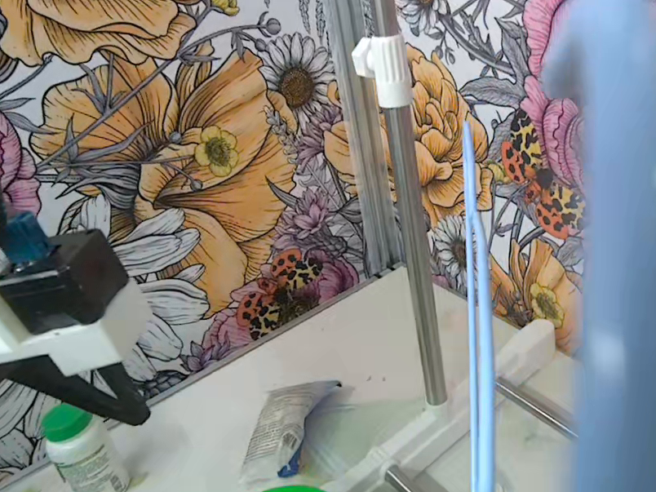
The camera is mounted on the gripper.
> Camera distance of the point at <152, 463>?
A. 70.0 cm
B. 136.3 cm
A. 70.0 cm
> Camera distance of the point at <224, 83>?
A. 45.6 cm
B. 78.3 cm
B. 78.3 cm
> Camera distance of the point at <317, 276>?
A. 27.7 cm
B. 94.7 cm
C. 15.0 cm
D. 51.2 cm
B. 94.7 cm
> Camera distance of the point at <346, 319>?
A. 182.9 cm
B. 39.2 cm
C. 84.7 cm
C. 84.7 cm
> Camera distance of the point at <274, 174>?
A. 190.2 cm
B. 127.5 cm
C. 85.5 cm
C. 85.5 cm
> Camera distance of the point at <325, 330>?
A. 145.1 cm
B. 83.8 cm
B. 83.8 cm
